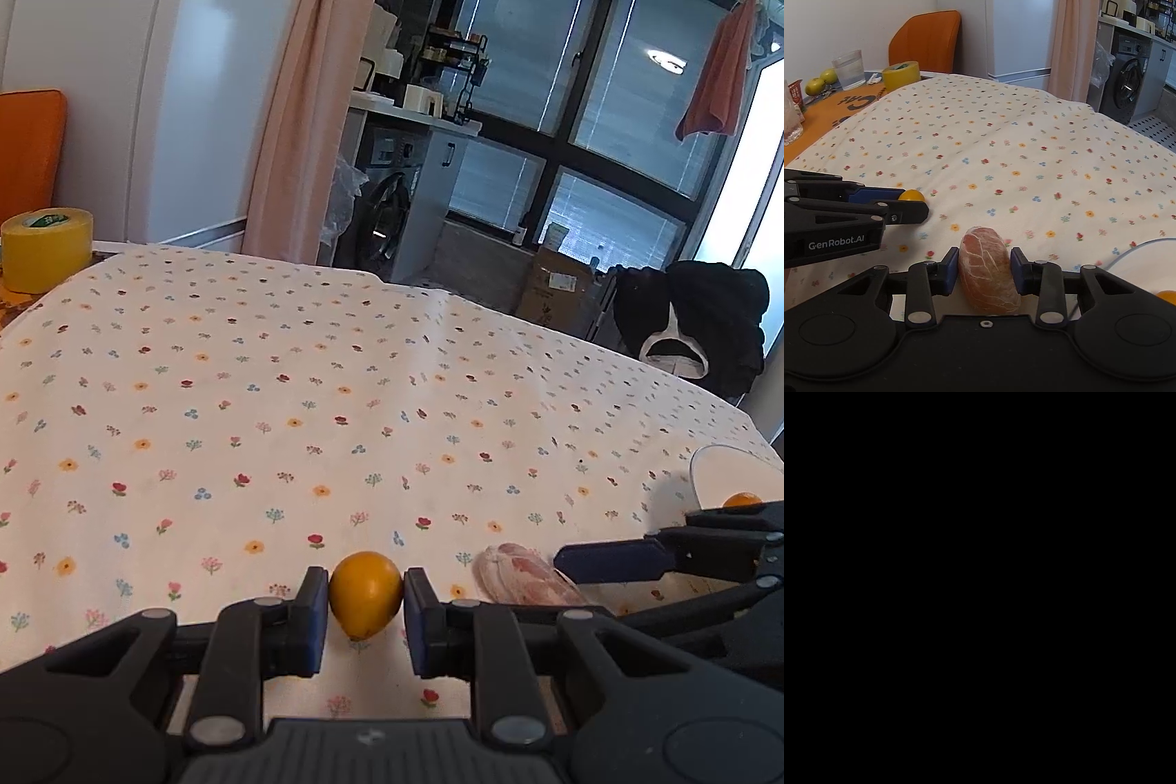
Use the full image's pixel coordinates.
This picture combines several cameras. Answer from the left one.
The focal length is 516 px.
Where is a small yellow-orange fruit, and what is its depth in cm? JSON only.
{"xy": [366, 594], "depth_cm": 14.6}
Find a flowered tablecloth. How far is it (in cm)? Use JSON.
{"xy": [250, 412], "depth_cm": 26.2}
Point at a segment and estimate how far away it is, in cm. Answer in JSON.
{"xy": [520, 582], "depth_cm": 18.9}
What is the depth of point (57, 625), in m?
0.14
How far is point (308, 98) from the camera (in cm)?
91.0
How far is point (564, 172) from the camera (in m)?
2.26
